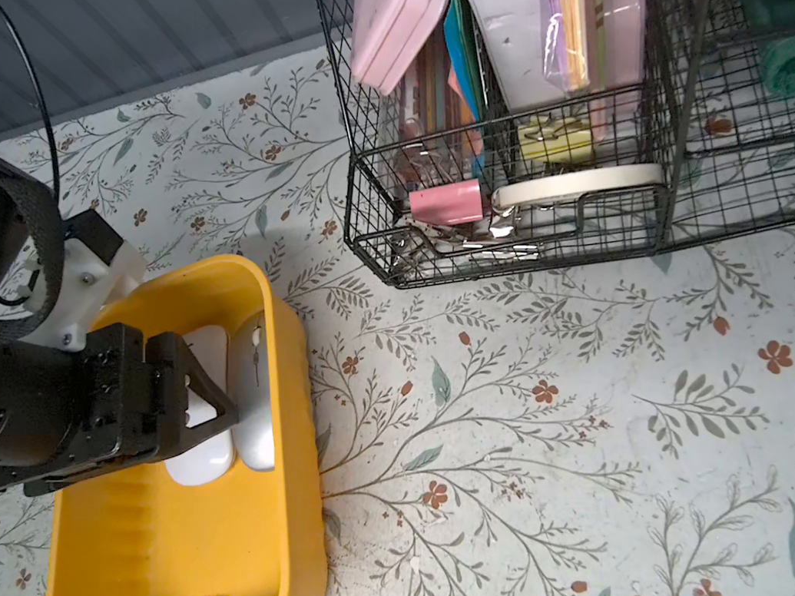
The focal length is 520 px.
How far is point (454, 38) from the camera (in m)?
0.27
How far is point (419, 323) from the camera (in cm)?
36.7
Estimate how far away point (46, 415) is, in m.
0.24
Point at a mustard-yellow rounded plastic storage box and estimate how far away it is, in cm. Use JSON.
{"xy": [158, 545], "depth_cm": 36.0}
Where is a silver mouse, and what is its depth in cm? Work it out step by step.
Location: (246, 344)
Edges: (244, 322), (254, 469)
Size in pixels = sqrt((254 - 244)^2 + (469 - 322)^2) = 147 px
Real size: about 9.9 cm
Depth = focal length * real size / size in pixels = 520 * 9.9 / 147 = 35.0 cm
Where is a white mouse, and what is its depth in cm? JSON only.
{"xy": [204, 462], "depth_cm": 36.2}
